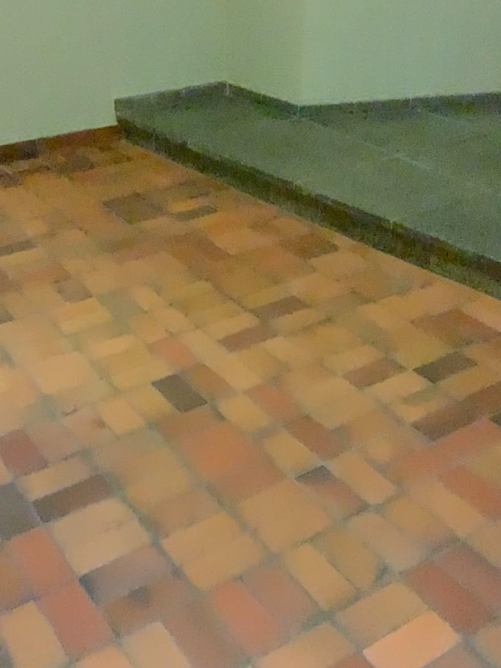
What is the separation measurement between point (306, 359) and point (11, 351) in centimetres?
97

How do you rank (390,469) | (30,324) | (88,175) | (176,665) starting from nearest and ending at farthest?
(176,665) < (390,469) < (30,324) < (88,175)

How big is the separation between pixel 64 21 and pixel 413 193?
198cm

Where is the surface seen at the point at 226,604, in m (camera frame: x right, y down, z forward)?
(-0.05, 0.59, 1.75)

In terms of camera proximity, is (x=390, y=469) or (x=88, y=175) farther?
(x=88, y=175)

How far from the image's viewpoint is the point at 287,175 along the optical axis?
12.0 ft

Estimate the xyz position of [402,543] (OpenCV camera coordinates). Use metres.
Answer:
(0.36, 0.50, 1.92)

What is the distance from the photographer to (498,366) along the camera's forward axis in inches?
101

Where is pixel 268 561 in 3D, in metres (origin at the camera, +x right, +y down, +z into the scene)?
(0.04, 0.53, 1.86)

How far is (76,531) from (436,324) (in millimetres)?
1451

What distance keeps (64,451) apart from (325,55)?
109 inches

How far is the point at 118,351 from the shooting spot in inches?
104

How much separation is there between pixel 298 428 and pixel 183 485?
392 mm

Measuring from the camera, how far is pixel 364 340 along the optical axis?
271 centimetres

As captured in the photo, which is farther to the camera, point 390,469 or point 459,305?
point 459,305

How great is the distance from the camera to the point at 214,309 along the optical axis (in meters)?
2.90

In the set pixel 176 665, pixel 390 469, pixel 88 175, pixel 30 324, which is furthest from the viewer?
pixel 88 175

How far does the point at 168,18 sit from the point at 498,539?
344 centimetres

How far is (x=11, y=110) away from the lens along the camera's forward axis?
411 centimetres

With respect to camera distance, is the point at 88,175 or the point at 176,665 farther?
the point at 88,175

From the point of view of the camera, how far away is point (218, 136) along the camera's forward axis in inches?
162

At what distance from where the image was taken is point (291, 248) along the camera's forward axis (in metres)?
3.35

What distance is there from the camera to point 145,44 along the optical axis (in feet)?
14.4
